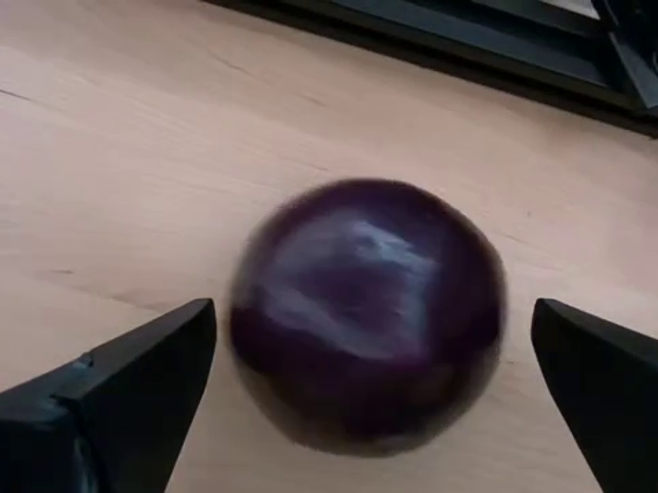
How far from the tips of my gripper is the dark purple round fruit @ 366,308 in cm?
about 2.1 cm
